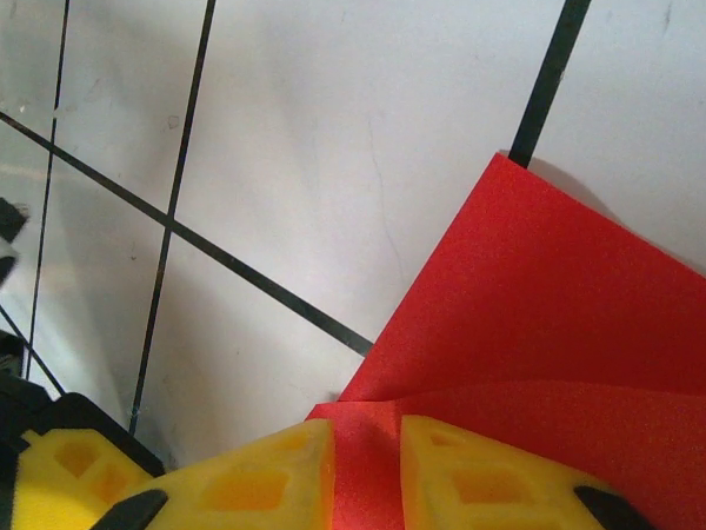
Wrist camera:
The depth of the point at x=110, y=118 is 6.7 inches.
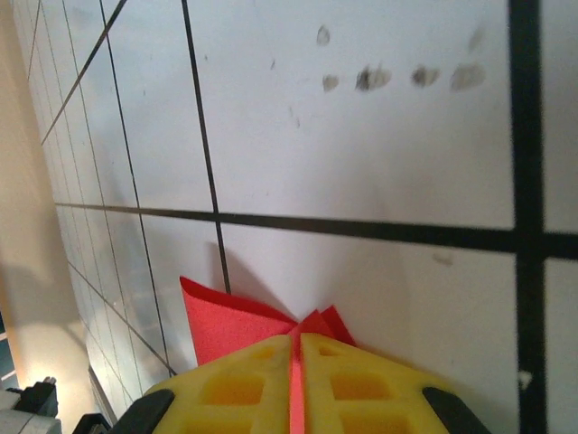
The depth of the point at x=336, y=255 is 3.3 inches.
